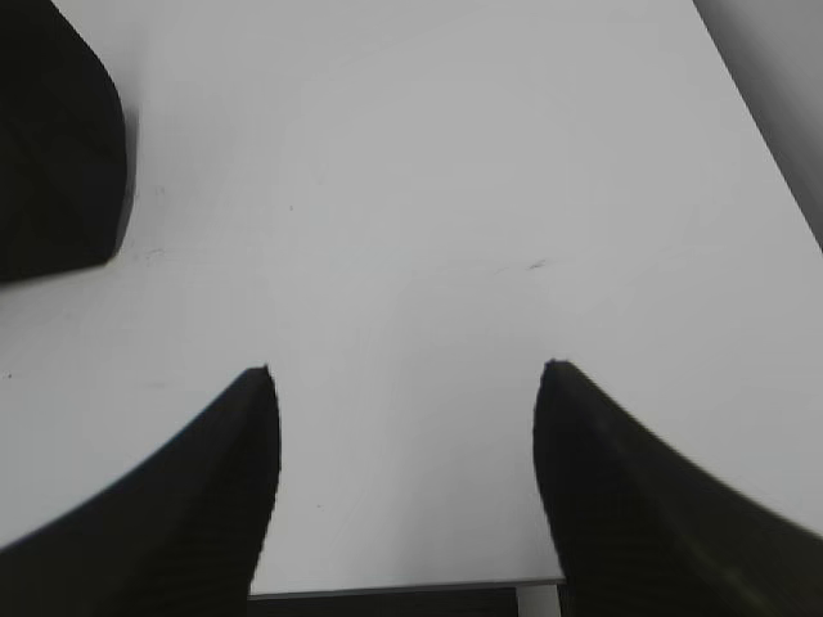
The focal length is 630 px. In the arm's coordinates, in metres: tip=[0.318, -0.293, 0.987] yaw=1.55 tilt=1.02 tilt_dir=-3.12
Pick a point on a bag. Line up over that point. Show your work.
Bag: pixel (52, 154)
Spot straight below the gripper: (431, 591)
Offset right in the picture ≈ -0.208 m
Offset up in the picture ≈ 0.220 m
Picture right, in the arm's axes = (cos(yaw), sin(yaw)) = (cos(1.55), sin(1.55)) = (0.021, 1.000)
Picture up, in the arm's axes = (-sin(yaw), cos(yaw)) = (-1.000, 0.021)
Move = offset right × picture right + offset up × picture up = -0.208 × (0.021, 1.000) + 0.220 × (-1.000, 0.021) = (-0.224, -0.203) m
New position = tip + move = (0.318, -0.293) + (-0.224, -0.203) = (0.094, -0.496) m
Length of the move = √((-0.224)² + (-0.203)²) = 0.302 m
Lined up to begin with (within 0.02 m)? 0.302 ≥ 0.02, so no
